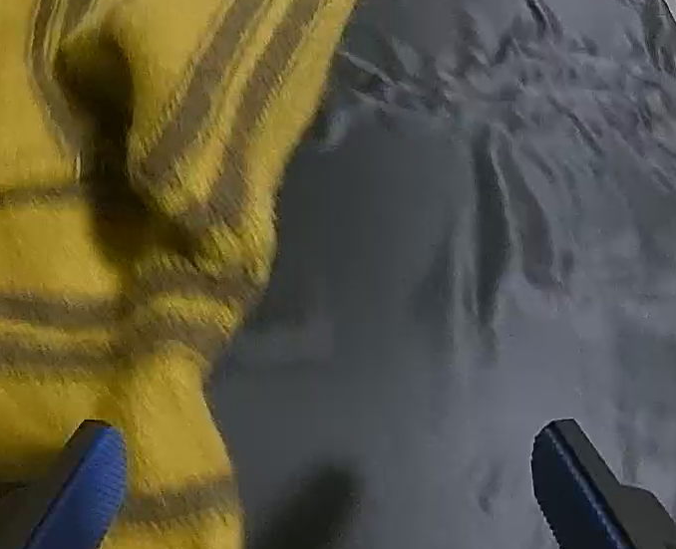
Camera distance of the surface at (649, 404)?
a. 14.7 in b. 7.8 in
b

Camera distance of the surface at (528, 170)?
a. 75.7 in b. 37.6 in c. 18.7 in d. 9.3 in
d

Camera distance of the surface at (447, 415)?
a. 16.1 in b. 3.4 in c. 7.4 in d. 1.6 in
c

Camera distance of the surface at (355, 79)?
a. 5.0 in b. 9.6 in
b

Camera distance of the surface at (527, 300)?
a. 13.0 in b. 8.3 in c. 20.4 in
b

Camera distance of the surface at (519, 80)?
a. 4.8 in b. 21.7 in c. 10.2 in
c

